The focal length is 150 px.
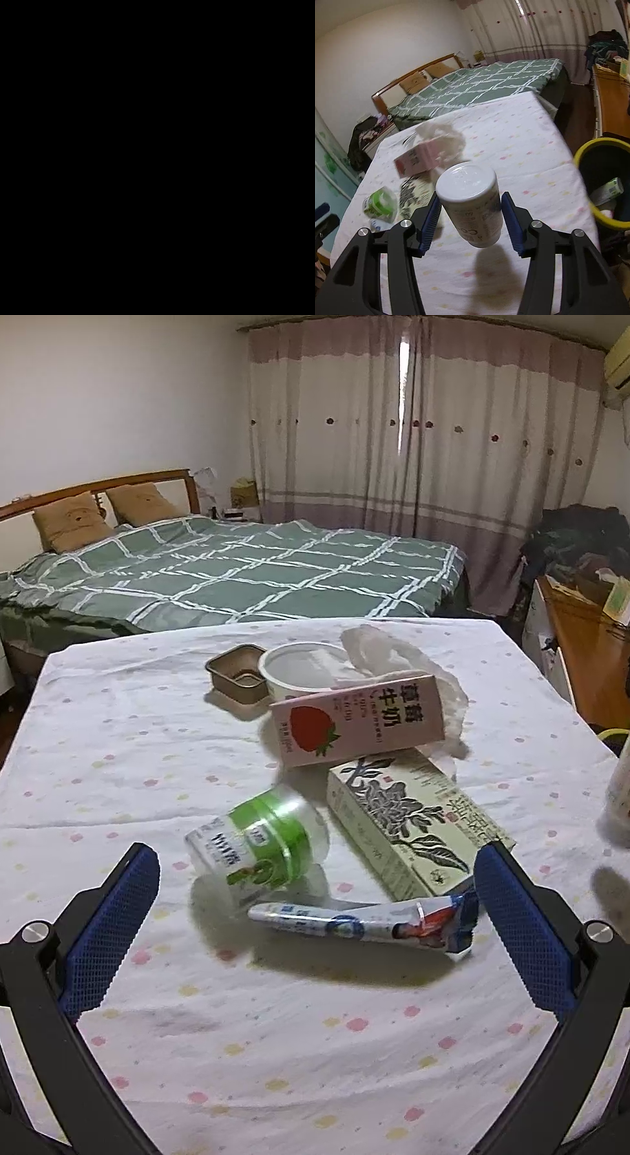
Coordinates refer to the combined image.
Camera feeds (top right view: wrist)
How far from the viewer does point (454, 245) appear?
0.182 m

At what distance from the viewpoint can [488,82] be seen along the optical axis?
54.78 inches

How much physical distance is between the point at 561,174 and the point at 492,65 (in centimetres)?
223.2

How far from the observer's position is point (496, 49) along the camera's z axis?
255.9 cm

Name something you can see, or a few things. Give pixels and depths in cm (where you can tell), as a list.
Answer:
- white plastic bottle (472, 201): 9.3 cm
- yellow-rimmed bin (616, 182)

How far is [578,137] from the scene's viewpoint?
124.2 cm

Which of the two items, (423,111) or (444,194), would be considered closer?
(444,194)

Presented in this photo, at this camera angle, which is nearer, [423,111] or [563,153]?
[563,153]

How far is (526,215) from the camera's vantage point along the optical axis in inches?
3.30

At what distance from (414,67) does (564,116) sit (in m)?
2.533

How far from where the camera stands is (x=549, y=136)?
27.2cm

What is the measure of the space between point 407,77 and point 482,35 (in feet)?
6.286

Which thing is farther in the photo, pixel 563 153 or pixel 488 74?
pixel 488 74

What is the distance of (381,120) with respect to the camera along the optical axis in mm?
1843

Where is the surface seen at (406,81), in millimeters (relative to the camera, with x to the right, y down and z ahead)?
(-1089, -1260, 2052)

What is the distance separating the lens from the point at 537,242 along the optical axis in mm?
61

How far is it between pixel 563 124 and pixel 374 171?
178.1 centimetres

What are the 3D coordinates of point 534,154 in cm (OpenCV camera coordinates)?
(11.3, -0.6, 25.5)
